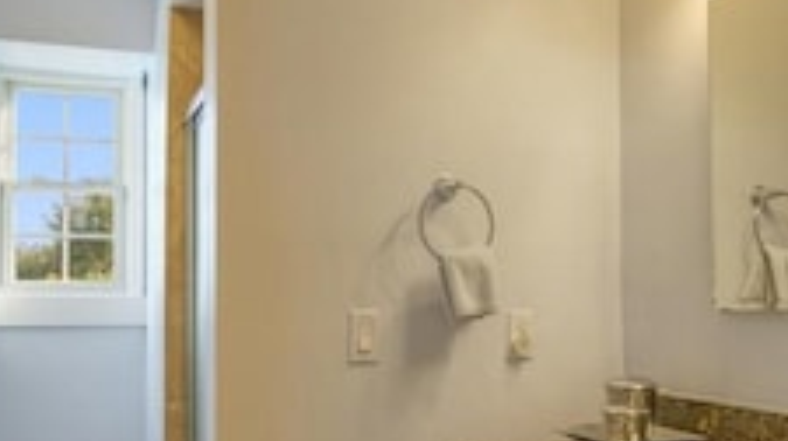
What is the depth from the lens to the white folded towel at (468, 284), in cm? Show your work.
Edges: (468, 248), (468, 320)
Physical size parallel to the image plane ≈ 15.8 cm
Apparent size = 320 − 248 = 72 px
Focal length ≈ 780 px
Depth = focal length × physical size / apparent size = 780 × 15.8 / 72 = 171.2 cm
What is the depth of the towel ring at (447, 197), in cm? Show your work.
Edges: (416, 214), (496, 214)
Physical size parallel to the image plane ≈ 18.8 cm
Apparent size = 496 − 416 = 80 px
Depth = focal length × physical size / apparent size = 780 × 18.8 / 80 = 183.3 cm
